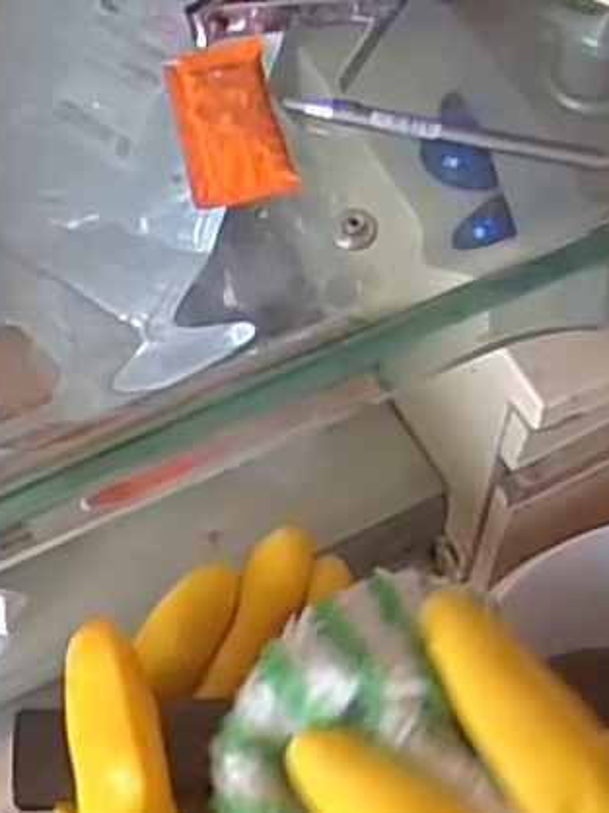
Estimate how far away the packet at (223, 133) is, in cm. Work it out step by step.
Endpoints: (207, 47), (248, 203)
Actual size ≈ 6.0 cm
Size in the image = sqrt((248 - 207)^2 + (203 - 47)^2) = 161 px
Focal length ≈ 1160 px
Depth = focal length * actual size / size in the image = 1160 * 6.0 / 161 = 43.2 cm
